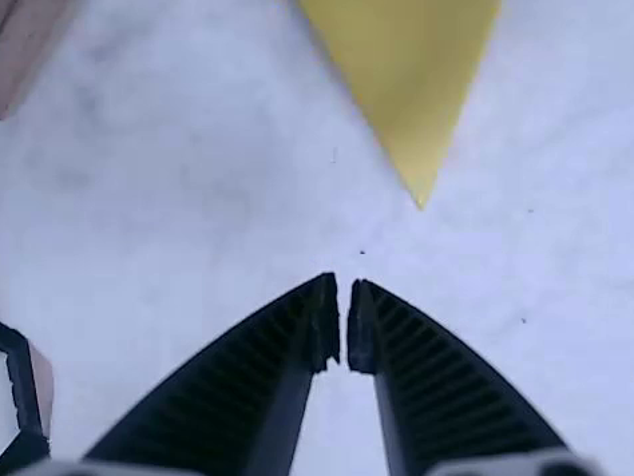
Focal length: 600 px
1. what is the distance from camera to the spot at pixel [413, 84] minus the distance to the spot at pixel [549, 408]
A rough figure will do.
-37 mm.
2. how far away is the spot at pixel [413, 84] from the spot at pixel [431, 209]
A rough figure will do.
34 mm.
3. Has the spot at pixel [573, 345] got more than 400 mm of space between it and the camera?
No.
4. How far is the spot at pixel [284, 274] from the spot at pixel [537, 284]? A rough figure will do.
75 mm.
